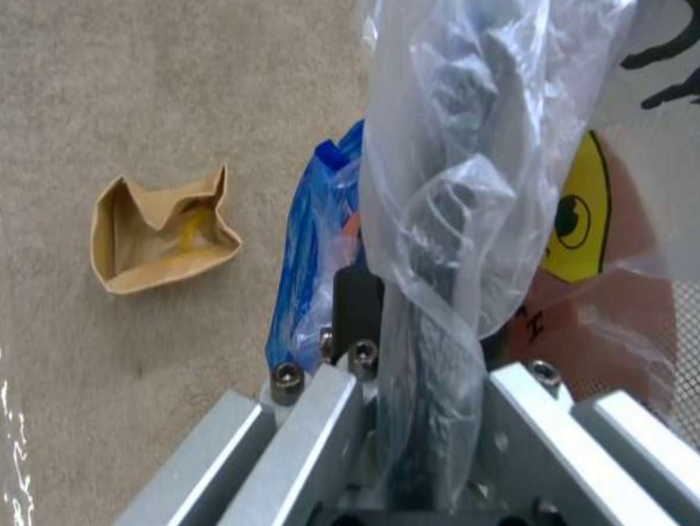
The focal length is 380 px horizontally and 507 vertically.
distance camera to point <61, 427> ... 37.4 cm.
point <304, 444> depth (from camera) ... 7.5 cm.
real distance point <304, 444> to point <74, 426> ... 41.4 cm.
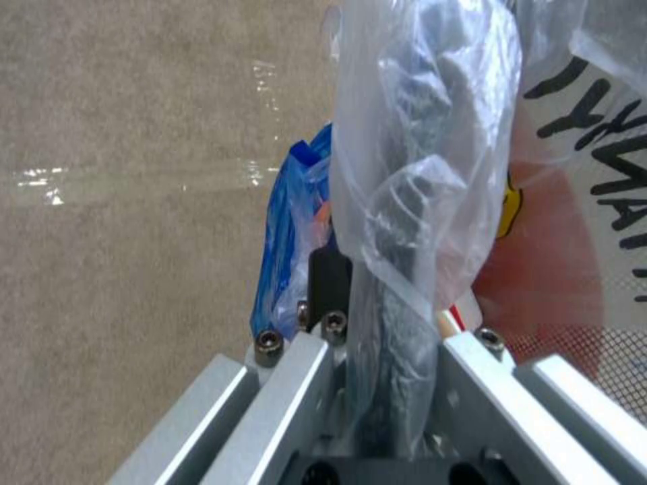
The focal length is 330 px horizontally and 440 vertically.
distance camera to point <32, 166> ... 42.9 cm.
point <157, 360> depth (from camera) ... 40.4 cm.
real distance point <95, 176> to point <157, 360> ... 21.4 cm.
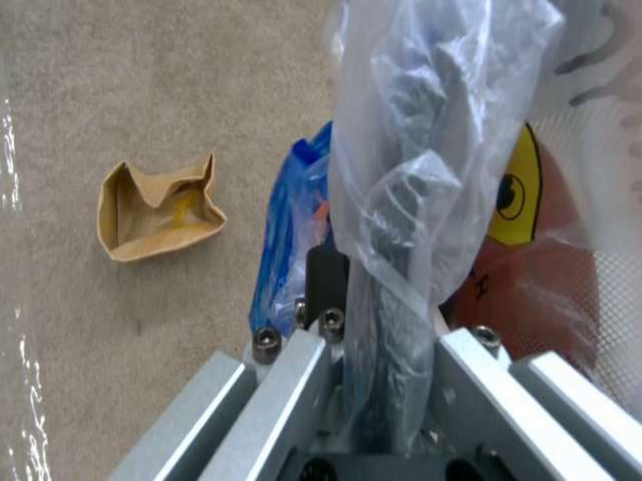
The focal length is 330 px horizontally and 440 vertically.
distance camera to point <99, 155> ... 44.5 cm.
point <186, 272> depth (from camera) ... 44.5 cm.
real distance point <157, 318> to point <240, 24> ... 40.7 cm.
